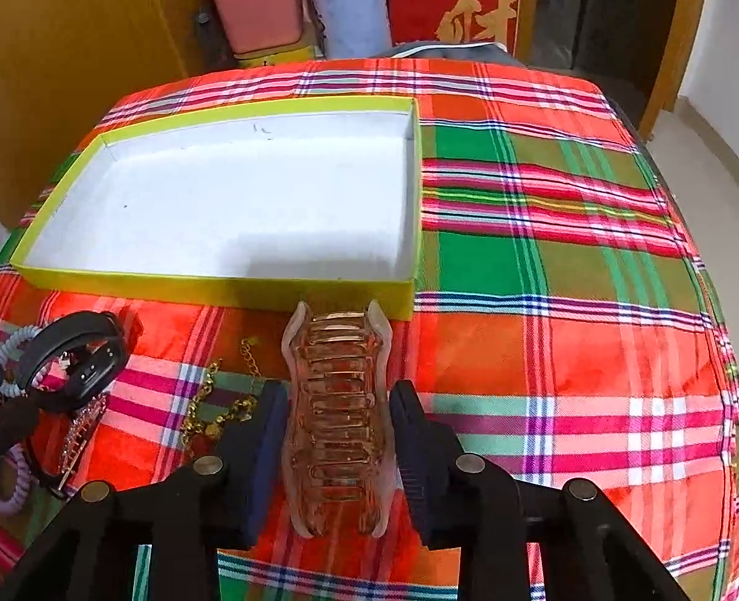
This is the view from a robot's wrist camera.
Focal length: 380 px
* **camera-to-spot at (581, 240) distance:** 20.2 cm
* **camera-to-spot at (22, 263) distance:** 19.1 cm
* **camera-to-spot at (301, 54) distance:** 80.6 cm
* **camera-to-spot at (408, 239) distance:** 20.2 cm
